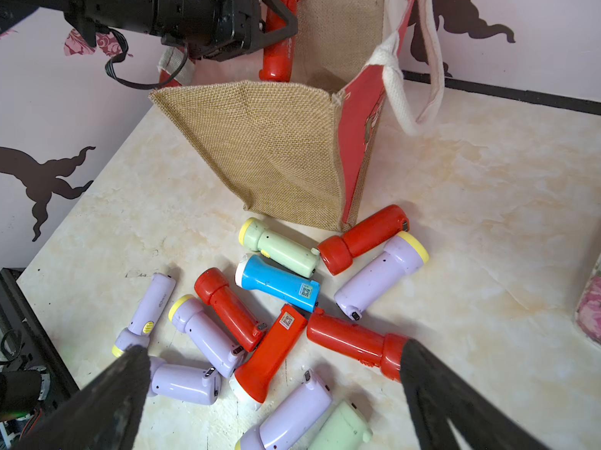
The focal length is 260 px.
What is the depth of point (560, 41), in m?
0.349
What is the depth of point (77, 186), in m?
0.652
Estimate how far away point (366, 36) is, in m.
0.359
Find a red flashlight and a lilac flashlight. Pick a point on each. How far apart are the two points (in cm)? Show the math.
Red flashlight: at (387, 223), depth ≈ 33.9 cm
Lilac flashlight: at (405, 256), depth ≈ 31.1 cm
Offset across the image ≈ 3.7 cm
Depth offset = 33.9 − 31.1 = 2.8 cm
Total distance = √(offset across the image² + depth offset²) = √(3.7² + 2.8²) = 4.6 cm
